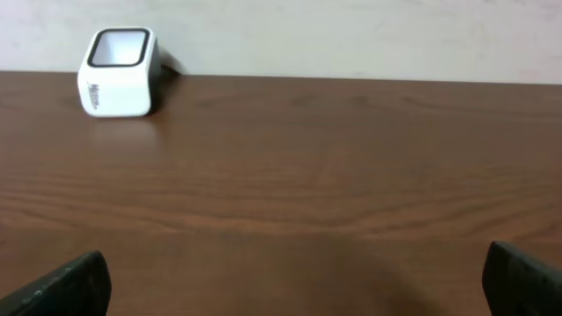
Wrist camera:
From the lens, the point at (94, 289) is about 9 cm away.
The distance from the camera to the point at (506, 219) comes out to 32 cm.
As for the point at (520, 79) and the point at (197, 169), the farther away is the point at (520, 79).
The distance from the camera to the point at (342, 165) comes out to 39 cm.
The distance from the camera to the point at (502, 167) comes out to 39 cm.
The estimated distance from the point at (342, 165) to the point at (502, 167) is 17 cm.
